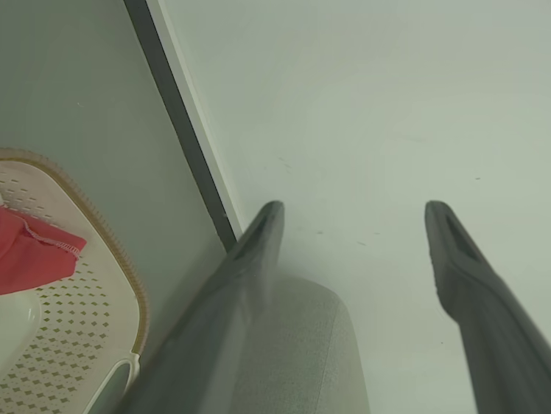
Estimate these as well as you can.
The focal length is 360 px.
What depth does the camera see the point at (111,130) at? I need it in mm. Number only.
622

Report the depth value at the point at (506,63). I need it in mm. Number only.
475

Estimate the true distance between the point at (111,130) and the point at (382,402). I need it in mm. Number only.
1031

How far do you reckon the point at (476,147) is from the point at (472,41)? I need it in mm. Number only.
178

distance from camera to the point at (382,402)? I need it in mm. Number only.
1053

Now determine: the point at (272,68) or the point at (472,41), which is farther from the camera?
point at (272,68)

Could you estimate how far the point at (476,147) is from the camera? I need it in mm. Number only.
558

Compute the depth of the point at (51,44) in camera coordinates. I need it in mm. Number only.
528

